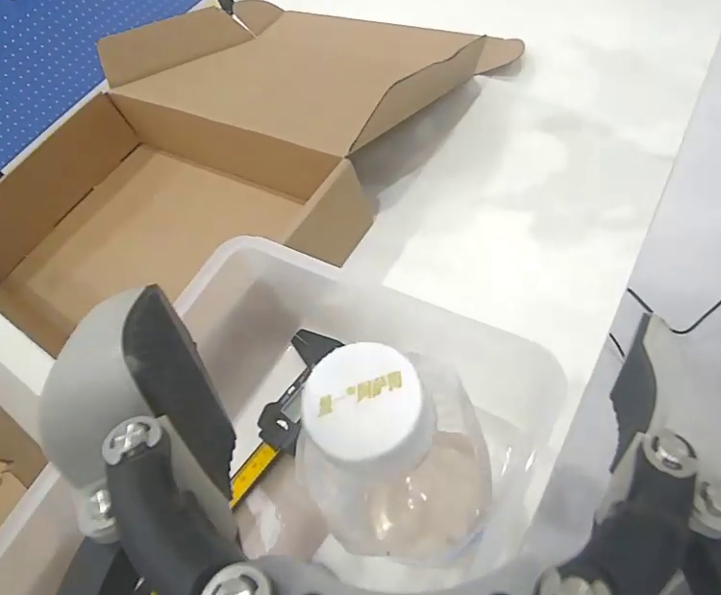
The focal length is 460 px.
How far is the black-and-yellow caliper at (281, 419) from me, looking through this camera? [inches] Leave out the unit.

11.6

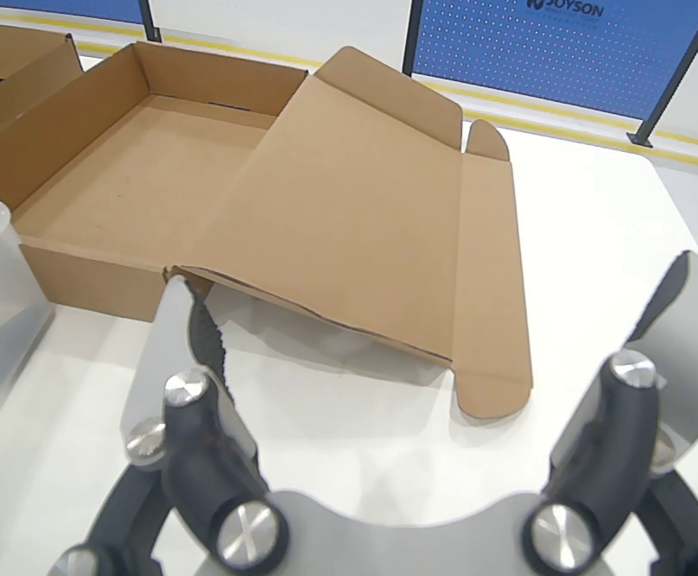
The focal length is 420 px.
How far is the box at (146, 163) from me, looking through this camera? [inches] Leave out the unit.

17.8

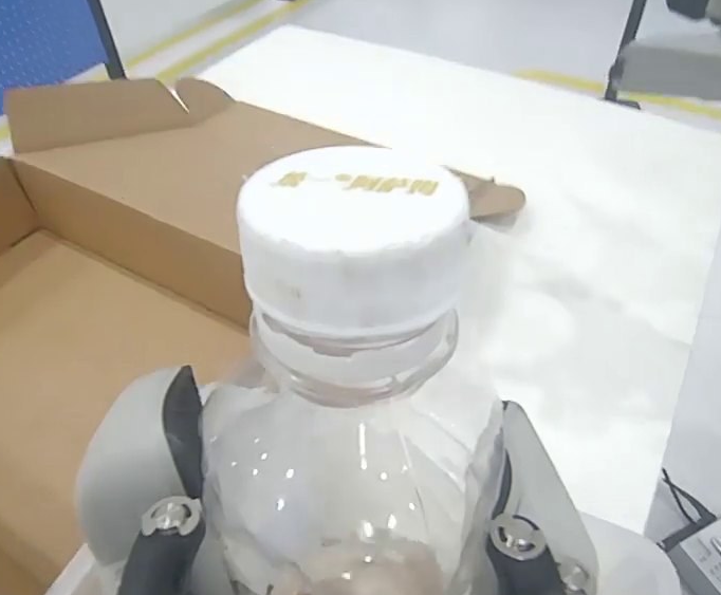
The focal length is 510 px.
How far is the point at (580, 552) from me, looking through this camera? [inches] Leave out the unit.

3.5

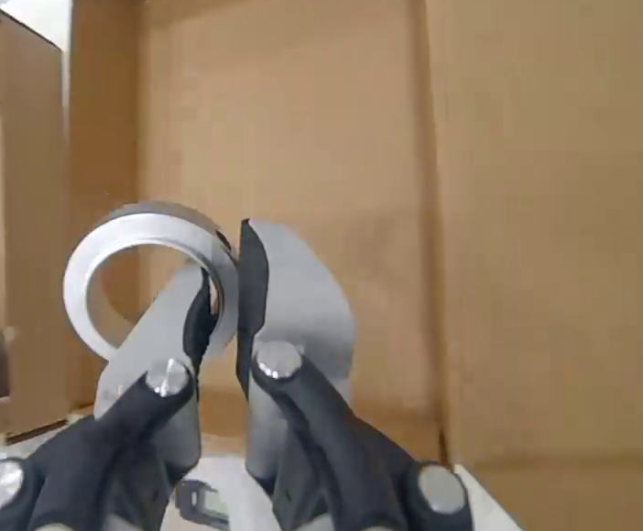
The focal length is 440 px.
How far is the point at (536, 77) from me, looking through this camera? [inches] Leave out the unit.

7.7

